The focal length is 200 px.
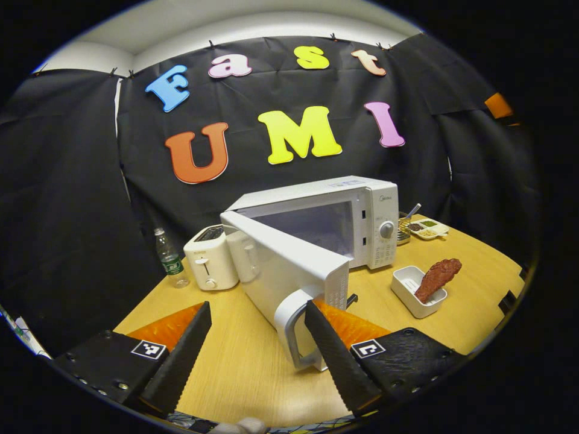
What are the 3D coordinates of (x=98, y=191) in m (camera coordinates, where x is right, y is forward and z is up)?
(-0.784, 0.493, 0.130)

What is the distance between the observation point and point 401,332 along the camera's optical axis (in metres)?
0.07

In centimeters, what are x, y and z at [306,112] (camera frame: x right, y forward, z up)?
(9.7, 77.0, 54.6)

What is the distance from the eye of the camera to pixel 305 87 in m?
0.73

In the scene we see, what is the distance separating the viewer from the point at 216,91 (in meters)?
0.67

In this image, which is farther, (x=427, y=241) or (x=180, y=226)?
(x=180, y=226)

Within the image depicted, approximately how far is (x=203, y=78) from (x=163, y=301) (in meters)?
1.08

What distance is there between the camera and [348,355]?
6.7cm

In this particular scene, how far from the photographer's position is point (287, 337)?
0.447 feet

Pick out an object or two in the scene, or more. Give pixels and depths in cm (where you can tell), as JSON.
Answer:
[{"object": "wire utensil holder", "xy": [403, 232]}, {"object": "small white dish", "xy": [409, 292], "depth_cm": 28.9}, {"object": "water bottle", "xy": [170, 262]}, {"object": "seasoning tray", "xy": [428, 228]}, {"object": "white toaster", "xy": [210, 265], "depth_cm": 42.9}, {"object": "wooden table", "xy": [240, 367]}]

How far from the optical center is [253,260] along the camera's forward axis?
26.7cm

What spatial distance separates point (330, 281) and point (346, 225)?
35.9cm

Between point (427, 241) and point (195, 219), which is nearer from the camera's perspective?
point (427, 241)

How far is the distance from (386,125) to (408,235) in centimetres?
64.8

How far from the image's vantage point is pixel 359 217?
1.370 ft

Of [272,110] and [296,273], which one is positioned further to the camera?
[272,110]

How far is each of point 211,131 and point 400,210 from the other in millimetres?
1012

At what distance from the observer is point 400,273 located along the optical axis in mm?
375
